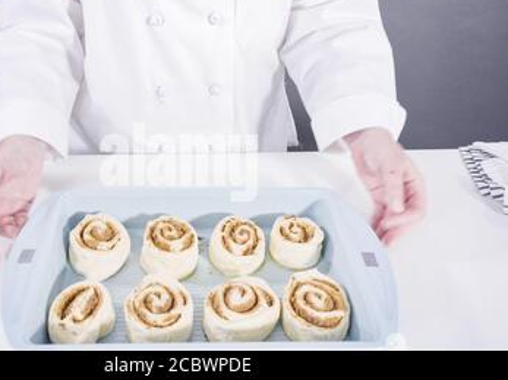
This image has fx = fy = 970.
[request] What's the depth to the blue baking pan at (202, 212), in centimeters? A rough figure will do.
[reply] 103 cm
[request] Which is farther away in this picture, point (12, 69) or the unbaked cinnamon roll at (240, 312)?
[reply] point (12, 69)
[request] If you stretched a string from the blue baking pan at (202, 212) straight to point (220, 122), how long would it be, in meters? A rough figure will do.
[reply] 0.21 m
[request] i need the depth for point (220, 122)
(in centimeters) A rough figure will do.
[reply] 121 cm
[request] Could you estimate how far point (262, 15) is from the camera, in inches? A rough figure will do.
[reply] 46 in
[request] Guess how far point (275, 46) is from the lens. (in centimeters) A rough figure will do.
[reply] 121 cm
